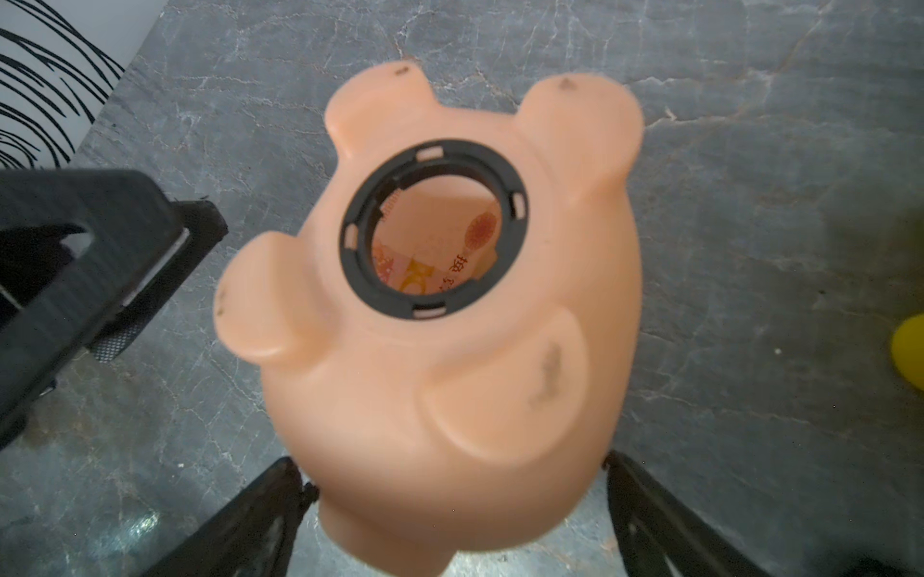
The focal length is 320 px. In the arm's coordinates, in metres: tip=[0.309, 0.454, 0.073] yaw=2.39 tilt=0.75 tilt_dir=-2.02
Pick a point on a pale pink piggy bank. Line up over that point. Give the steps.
Pale pink piggy bank: pixel (451, 350)
Spot straight below the gripper: (487, 436)
Gap right in the image ~ 0.012 m (as if seen from straight overhead; perspective puts the point's pixel left of the landing spot)
Gap up in the image ~ 0.030 m
Image right, in the arm's axes = (cos(yaw), sin(yaw)) = (cos(2.39), sin(2.39)) = (-0.731, 0.683)
Image up, in the arm's axes = (-sin(yaw), cos(yaw)) = (-0.683, -0.731)
Move = gap right * image right + gap up * image up = 0.012 * (-0.731, 0.683) + 0.030 * (-0.683, -0.731) = (-0.029, -0.014) m
New position = tip + move = (0.309, 0.454) + (-0.029, -0.014) = (0.280, 0.440) m
Length of the move = sqrt((-0.029)**2 + (-0.014)**2) = 0.032 m
Lined up already (within 0.02 m)? 0.032 >= 0.02, so no
